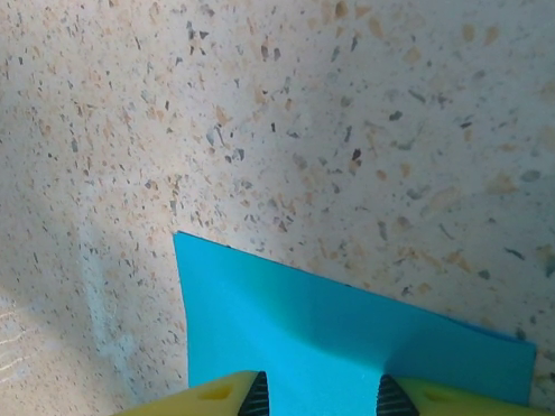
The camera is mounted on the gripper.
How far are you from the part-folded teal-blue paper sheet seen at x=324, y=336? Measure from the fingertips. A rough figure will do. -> ~12 millimeters
